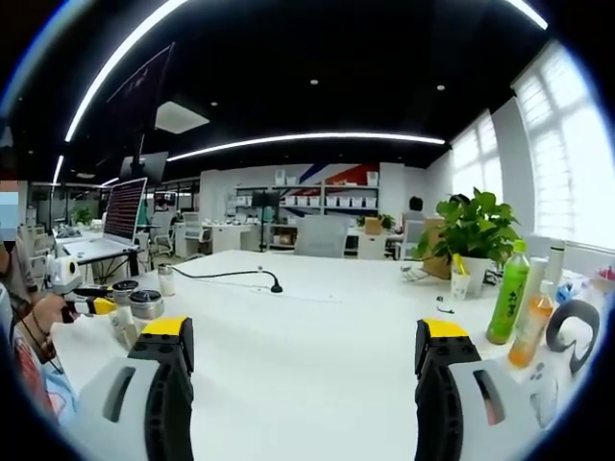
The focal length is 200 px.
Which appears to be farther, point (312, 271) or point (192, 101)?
point (192, 101)

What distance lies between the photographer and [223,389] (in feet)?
0.638

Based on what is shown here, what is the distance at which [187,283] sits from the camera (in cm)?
58.1

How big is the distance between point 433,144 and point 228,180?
17.610 feet

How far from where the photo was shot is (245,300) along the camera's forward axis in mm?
520

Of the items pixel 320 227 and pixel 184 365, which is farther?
pixel 320 227

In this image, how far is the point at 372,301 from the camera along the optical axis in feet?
1.761

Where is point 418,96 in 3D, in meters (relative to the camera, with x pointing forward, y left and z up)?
(2.093, -1.609, 1.902)

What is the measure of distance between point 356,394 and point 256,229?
4267mm

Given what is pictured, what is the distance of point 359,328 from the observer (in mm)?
384

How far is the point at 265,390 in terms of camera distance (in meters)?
0.207

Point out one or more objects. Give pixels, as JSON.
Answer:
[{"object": "green drink bottle", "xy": [507, 291]}]

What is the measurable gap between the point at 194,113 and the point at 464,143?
450.0 centimetres

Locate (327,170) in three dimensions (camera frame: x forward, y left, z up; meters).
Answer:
(5.142, -0.567, 1.556)

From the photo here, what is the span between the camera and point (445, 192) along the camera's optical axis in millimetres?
3526

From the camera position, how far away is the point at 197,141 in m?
3.720

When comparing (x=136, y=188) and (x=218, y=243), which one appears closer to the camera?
(x=136, y=188)

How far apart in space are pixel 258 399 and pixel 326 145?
5010 millimetres
